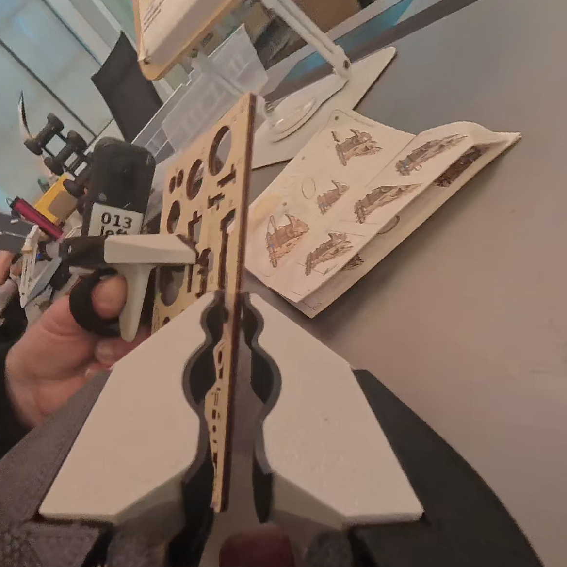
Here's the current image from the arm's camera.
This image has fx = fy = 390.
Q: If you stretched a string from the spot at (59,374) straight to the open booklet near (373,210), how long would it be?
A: 24.1 cm.
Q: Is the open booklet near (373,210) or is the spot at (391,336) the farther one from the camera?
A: The open booklet near (373,210).
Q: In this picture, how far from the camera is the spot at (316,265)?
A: 27.3 cm.
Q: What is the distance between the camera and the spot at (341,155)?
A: 36.1 cm.
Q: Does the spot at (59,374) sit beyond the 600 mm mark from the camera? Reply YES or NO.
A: NO.
